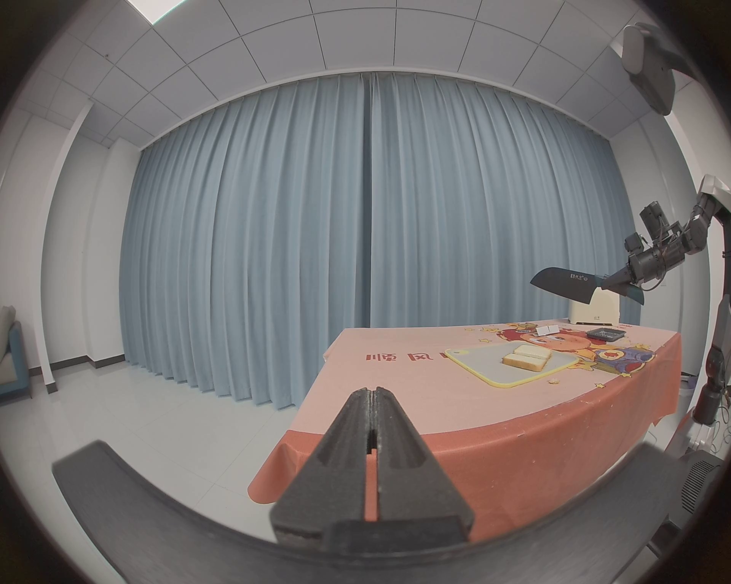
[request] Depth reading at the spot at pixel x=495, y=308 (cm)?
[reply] ~117.1 centimetres
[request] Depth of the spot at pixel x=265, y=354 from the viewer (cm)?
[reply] ~132.7 centimetres
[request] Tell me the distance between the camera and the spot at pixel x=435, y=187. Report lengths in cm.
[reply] ~117.7 centimetres
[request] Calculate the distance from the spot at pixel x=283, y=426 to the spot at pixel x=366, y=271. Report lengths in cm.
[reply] ~116.4 centimetres
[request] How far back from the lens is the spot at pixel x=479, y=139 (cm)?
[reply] ~116.3 centimetres
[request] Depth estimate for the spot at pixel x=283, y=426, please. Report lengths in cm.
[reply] ~108.8 centimetres
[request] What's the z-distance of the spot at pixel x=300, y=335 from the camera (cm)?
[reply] ~125.3 centimetres
